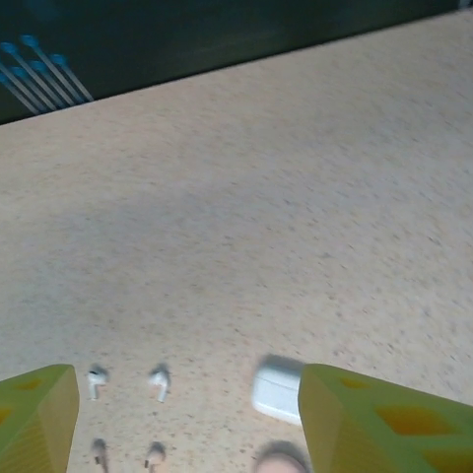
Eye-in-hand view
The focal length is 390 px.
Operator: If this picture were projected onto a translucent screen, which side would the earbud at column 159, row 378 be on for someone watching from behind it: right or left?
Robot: right
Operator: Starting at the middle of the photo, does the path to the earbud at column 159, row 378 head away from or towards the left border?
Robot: towards
